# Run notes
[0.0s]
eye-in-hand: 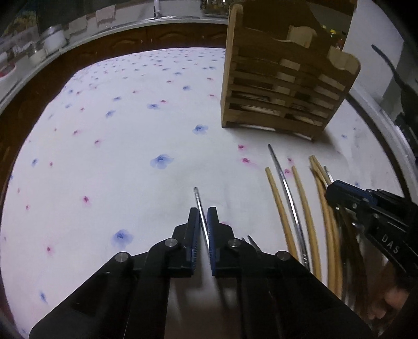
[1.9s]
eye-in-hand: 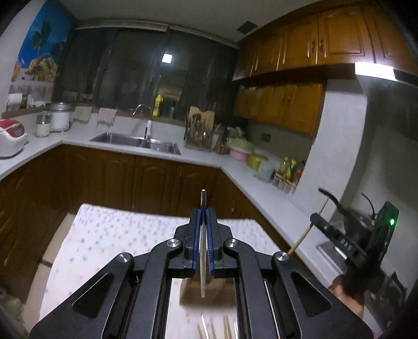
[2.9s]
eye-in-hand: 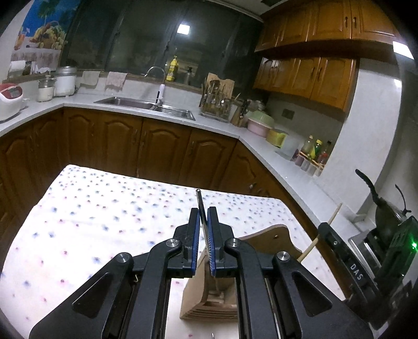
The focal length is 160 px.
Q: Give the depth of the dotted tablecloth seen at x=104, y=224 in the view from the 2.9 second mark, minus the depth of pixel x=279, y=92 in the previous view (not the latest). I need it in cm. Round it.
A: -84 cm
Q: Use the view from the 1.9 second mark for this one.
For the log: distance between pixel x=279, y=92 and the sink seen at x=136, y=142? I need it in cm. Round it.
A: ~138 cm
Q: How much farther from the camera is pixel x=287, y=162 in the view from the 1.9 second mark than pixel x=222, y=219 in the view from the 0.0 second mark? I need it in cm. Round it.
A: 111 cm
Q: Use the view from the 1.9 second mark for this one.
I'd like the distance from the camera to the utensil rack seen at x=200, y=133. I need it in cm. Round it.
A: ~161 cm
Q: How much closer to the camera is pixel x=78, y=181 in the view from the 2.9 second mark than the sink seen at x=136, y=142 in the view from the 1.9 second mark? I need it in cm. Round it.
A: 113 cm
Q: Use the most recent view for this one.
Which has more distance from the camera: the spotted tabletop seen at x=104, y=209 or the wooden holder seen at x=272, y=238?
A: the spotted tabletop
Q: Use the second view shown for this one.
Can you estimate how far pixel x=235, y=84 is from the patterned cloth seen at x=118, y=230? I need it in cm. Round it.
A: ~205 cm
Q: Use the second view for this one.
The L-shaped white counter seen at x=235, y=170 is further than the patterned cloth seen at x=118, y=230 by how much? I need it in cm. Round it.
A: ~89 cm
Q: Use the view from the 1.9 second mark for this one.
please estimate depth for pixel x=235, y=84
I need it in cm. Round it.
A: ~185 cm
